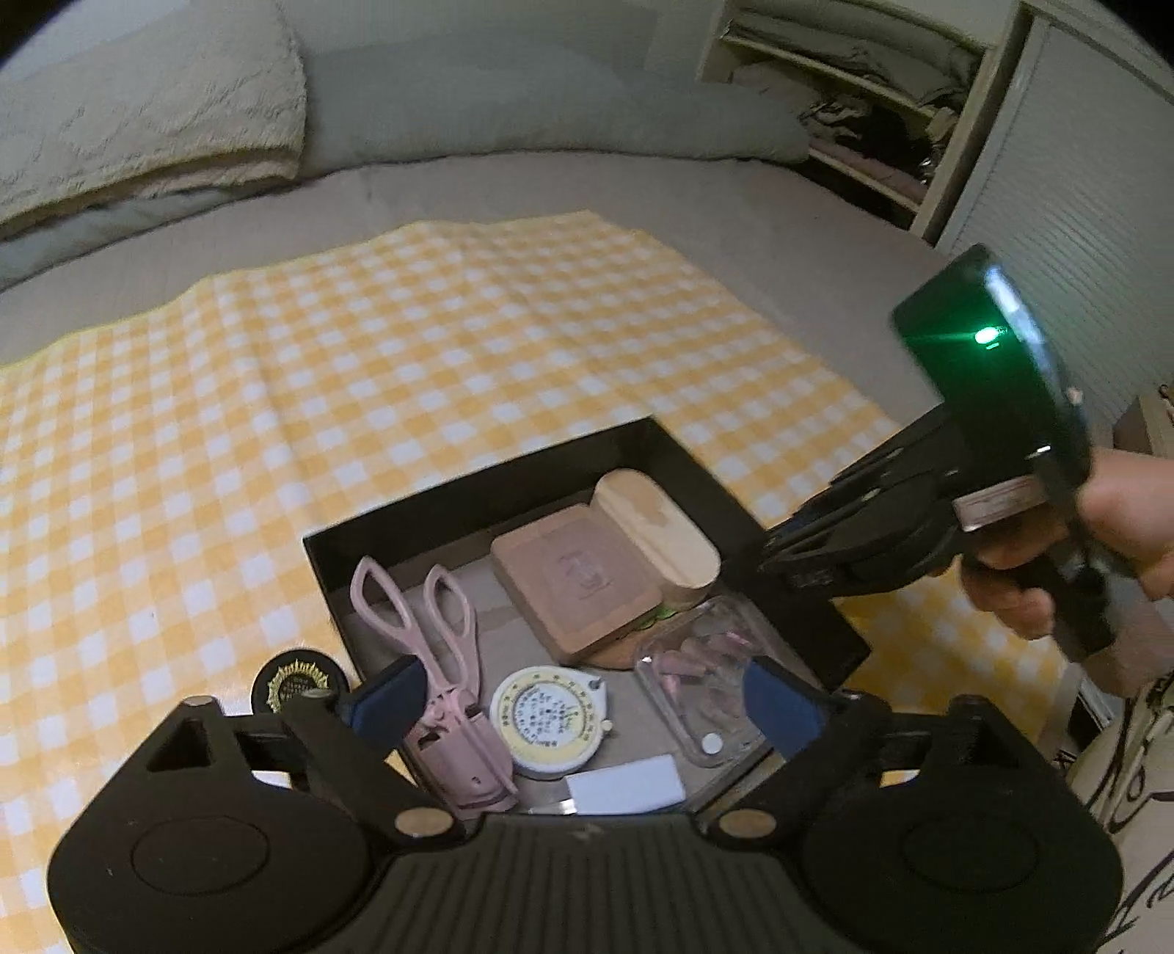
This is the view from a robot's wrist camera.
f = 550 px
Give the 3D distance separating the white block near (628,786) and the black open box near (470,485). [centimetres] Best guess: 15.3 cm.
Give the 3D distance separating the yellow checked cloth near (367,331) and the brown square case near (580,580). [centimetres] Best guess: 30.2 cm.
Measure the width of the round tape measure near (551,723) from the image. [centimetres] I'd estimate 5.1 cm.
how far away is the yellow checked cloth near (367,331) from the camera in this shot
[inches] Maybe 16.3 in.
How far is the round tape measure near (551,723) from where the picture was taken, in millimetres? 236 mm, roughly.
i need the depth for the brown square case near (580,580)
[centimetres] It's about 27.6 cm away.
